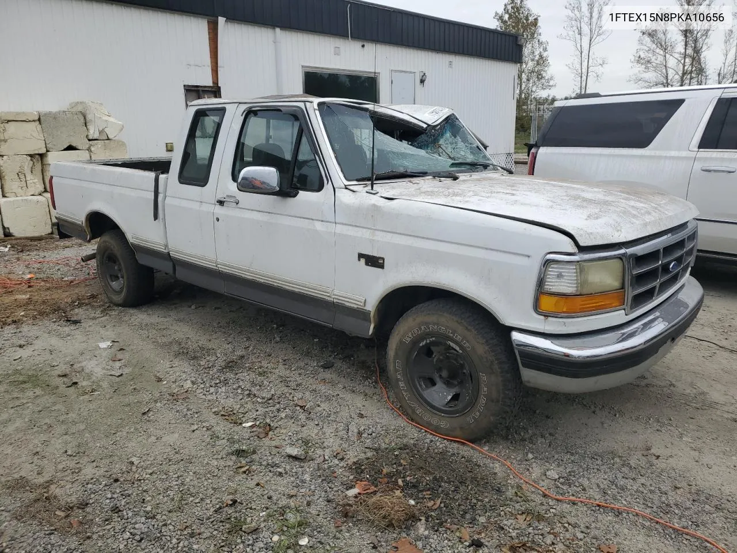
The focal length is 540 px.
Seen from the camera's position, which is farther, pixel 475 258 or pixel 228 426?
pixel 228 426

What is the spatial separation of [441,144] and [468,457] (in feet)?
8.15

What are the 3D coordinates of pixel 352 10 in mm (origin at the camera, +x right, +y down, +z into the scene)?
(-432, -6997, 14133)

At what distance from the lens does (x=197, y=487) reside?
9.43ft

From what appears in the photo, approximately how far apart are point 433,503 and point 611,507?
0.89m

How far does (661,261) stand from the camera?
308 cm

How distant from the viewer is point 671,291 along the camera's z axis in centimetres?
337

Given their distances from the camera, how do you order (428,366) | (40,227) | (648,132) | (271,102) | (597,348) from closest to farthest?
(597,348) < (428,366) < (271,102) < (648,132) < (40,227)

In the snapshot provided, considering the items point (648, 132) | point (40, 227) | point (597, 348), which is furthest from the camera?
point (40, 227)

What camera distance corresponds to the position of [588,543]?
8.05 ft

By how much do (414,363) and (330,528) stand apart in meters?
1.13

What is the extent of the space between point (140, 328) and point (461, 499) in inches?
147

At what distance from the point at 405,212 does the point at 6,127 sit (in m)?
8.94

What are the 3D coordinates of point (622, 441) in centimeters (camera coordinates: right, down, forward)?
(155, 101, 327)

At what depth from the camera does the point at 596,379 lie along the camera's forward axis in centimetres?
276

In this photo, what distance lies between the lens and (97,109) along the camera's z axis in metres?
10.1

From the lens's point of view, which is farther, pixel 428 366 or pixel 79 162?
pixel 79 162

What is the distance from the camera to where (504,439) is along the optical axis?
10.8 feet

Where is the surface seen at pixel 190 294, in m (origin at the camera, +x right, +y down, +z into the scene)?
(-2.08, 0.21, 6.30)

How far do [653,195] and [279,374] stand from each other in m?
3.02

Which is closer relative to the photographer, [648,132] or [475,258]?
[475,258]

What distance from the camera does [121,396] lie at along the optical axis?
3898mm

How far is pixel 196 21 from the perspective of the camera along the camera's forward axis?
11.5m
